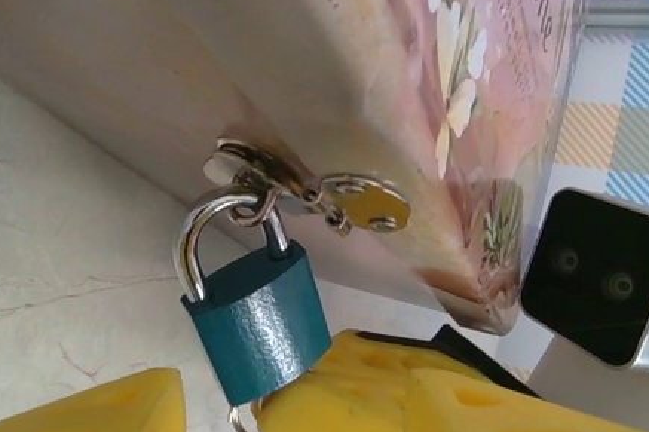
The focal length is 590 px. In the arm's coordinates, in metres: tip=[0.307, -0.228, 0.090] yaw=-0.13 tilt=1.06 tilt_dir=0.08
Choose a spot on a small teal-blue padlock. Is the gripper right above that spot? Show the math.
Small teal-blue padlock: pixel (257, 316)
Going straight down, the gripper lands at: (9, 299)
Offset right in the image ~ 0.011 m
Offset up in the image ~ 0.007 m, ignoring height (the point only appears below the landing spot because of the viewpoint)
Image right, in the arm's axes = (cos(yaw), sin(yaw)) = (cos(-0.13), sin(-0.13)) = (0.992, -0.130)
Image up, in the arm's axes = (-sin(yaw), cos(yaw)) = (0.130, 0.992)
Move = offset right * image right + offset up * image up = 0.011 * (0.992, -0.130) + 0.007 * (0.130, 0.992) = (0.012, 0.006) m
Goal = tip + move = (0.307, -0.228) + (0.012, 0.006) = (0.319, -0.222) m
Length of the move = sqrt(0.012**2 + 0.006**2) = 0.013 m
Lined up (within 0.02 m)? 0.013 < 0.02, so yes
